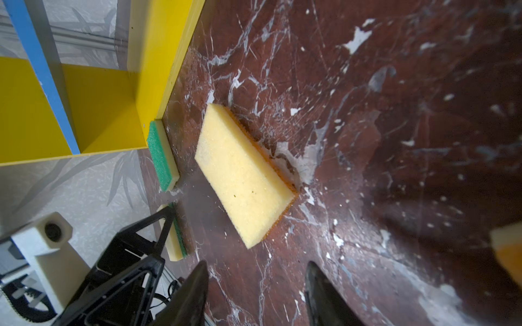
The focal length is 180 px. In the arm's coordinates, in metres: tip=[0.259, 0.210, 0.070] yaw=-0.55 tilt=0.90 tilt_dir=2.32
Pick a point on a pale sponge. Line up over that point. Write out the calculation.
Pale sponge: at (256, 196)
Where the gripper would land: (317, 224)
Offset right in the image ~ -0.041 m
Offset up in the image ~ 0.013 m
Image right, in the arm's axes = (cos(yaw), sin(yaw)) = (cos(-0.55), sin(-0.55)) = (0.853, -0.523)
Image up, in the arm's axes = (-sin(yaw), cos(yaw)) = (0.523, 0.853)
Move = offset right * image right + offset up * image up = -0.041 * (0.853, -0.523) + 0.013 * (0.523, 0.853) = (-0.028, 0.033) m
Goal = tip + move = (0.259, 0.210) + (-0.028, 0.033) = (0.231, 0.243) m
Distance to move = sqrt((-0.028)**2 + 0.033**2) = 0.043 m
Lined up before the move (within 0.02 m)? 0.043 >= 0.02, so no
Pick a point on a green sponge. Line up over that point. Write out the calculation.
Green sponge: at (162, 155)
Where the gripper would land: (317, 224)
Offset right in the image ~ -0.302 m
Offset up in the image ~ 0.004 m
Image right, in the arm's axes = (cos(yaw), sin(yaw)) = (cos(-0.55), sin(-0.55)) = (0.853, -0.523)
Image up, in the arm's axes = (-sin(yaw), cos(yaw)) = (0.523, 0.853)
Move = offset right * image right + offset up * image up = -0.302 * (0.853, -0.523) + 0.004 * (0.523, 0.853) = (-0.256, 0.161) m
Goal = tip + move = (0.259, 0.210) + (-0.256, 0.161) = (0.003, 0.371) m
Distance to move = sqrt((-0.256)**2 + 0.161**2) = 0.302 m
Lined up before the move (within 0.02 m)? 0.302 >= 0.02, so no
